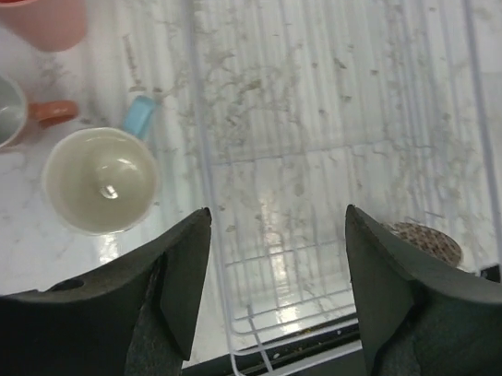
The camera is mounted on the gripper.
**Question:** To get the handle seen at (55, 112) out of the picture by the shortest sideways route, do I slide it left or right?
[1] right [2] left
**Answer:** 2

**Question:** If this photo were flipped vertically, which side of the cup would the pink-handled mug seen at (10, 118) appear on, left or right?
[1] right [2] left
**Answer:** 2

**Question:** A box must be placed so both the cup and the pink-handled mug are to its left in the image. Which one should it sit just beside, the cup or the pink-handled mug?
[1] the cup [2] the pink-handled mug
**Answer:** 1

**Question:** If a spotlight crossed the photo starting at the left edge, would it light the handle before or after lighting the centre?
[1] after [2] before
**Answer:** 2

